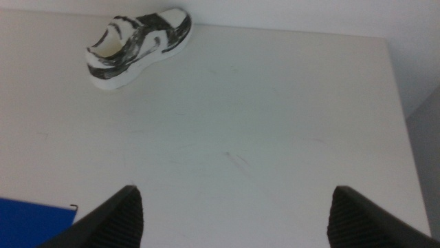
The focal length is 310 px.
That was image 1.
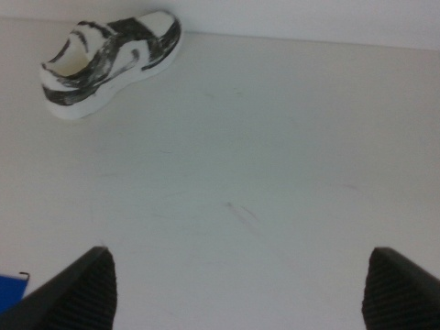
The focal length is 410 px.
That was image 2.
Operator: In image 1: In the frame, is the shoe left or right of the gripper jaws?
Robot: left
